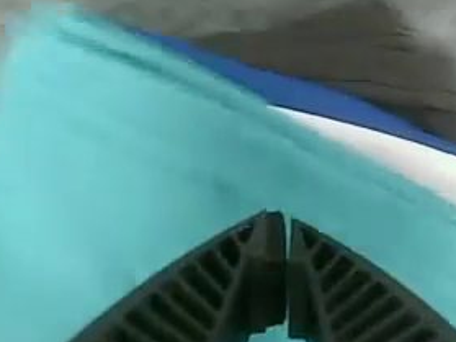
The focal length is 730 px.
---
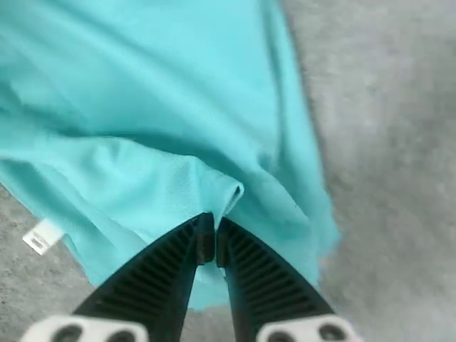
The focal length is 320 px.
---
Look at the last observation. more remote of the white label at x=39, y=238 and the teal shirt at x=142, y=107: The white label
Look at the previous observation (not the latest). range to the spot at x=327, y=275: 11.7 cm
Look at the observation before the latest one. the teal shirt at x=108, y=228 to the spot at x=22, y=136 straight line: 3.1 cm
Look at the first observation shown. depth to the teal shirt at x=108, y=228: 18.2 cm
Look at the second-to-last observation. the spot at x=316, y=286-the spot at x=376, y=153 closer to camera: The spot at x=316, y=286
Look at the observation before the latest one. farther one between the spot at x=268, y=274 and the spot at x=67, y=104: The spot at x=67, y=104
